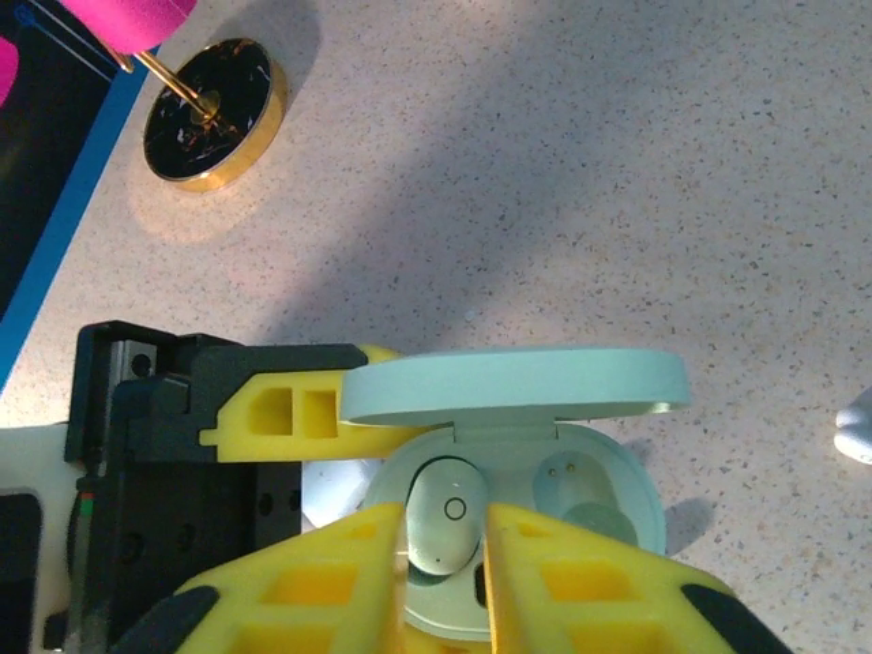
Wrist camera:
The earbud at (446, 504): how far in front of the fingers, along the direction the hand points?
0.9cm
